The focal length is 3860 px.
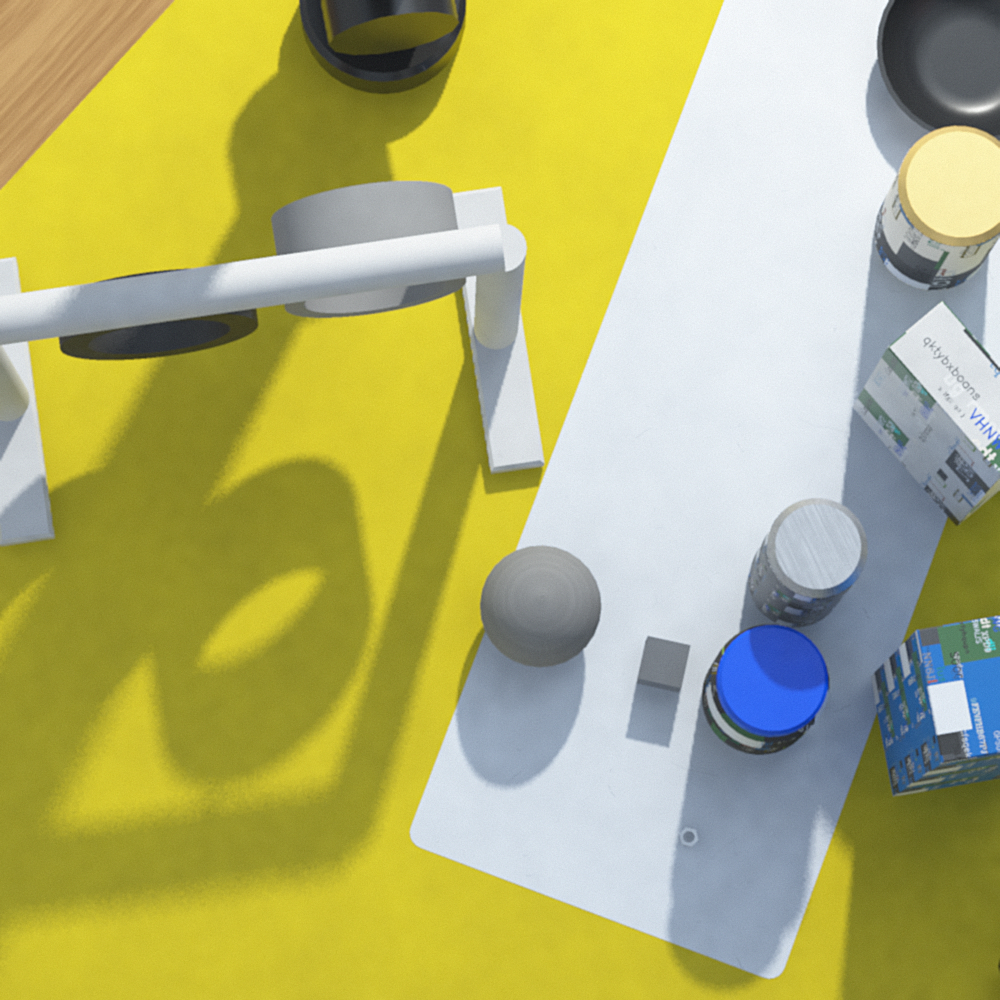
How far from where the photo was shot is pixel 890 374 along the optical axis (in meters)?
2.034

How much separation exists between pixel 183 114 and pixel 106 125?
0.144 feet

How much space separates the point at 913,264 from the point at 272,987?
0.531 meters

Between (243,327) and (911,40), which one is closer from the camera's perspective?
(243,327)

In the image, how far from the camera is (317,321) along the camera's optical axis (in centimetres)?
217.2

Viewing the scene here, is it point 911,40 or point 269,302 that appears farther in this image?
point 911,40

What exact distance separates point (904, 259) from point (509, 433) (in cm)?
23.9

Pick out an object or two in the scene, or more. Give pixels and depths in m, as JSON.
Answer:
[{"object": "block", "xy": [663, 664], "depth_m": 2.120}, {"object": "can", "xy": [942, 209], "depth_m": 2.062}]

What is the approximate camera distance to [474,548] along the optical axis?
215.3 cm

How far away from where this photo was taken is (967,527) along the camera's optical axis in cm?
215.9

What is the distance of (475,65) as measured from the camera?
219.6 cm

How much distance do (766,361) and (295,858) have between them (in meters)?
0.383

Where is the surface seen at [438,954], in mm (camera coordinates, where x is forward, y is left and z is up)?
(2118, 34, -249)

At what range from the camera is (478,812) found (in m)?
2.130

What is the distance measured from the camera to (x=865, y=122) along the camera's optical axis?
219.4 centimetres

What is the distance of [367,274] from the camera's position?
1.946m

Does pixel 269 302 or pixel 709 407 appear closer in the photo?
pixel 269 302

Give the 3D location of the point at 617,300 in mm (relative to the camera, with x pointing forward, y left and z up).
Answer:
(2176, -66, 112)
